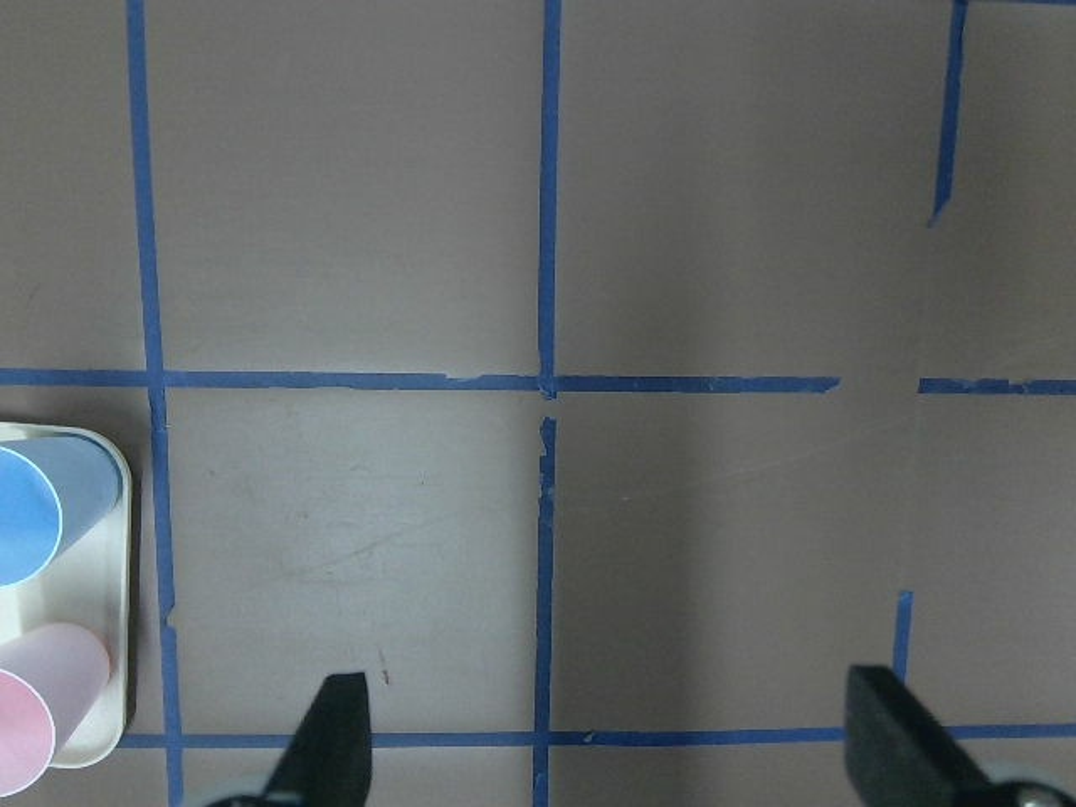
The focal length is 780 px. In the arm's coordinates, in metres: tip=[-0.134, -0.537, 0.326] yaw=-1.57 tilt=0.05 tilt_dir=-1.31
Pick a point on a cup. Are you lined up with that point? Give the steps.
Cup: pixel (54, 668)
Going straight down, the gripper lands at: (539, 445)
Gap right in the picture: about -0.279 m
Gap up in the picture: about -0.111 m
Picture right, in the arm's axes = (cos(yaw), sin(yaw)) = (cos(-1.57), sin(-1.57)) = (0.001, -1.000)
Picture up, in the arm's axes = (-sin(yaw), cos(yaw)) = (1.000, 0.001)
Move = gap right * picture right + gap up * picture up = -0.279 * (0.001, -1.000) + (-0.111) * (1.000, 0.001) = (-0.111, 0.279) m
Goal = tip + move = (-0.134, -0.537) + (-0.111, 0.279) = (-0.245, -0.258) m
Distance to move = sqrt((-0.111)^2 + 0.279^2) = 0.300 m
Lined up (within 0.02 m)? 0.300 >= 0.02, so no
